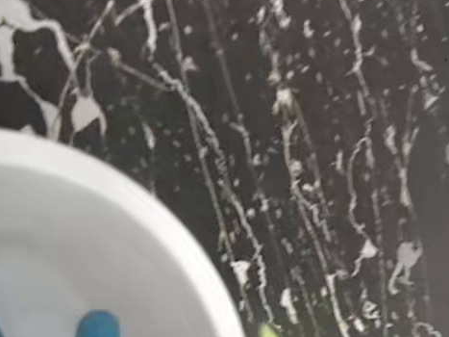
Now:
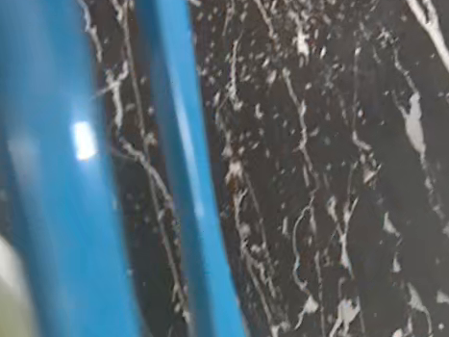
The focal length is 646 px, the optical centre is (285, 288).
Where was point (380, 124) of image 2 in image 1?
[442, 40]
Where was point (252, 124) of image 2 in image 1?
[301, 44]
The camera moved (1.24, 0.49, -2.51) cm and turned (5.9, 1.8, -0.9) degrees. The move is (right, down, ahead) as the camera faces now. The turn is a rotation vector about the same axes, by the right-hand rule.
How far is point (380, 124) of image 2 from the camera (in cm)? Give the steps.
Match in image 1: (442, 40)
Lens distortion: small, but non-square pixels can throw off triangulation
Depth by eye ≈ 29.1 cm
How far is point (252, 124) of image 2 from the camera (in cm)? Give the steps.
Match in image 1: (301, 44)
Lens distortion: small, but non-square pixels can throw off triangulation
Depth by eye ≈ 25.3 cm
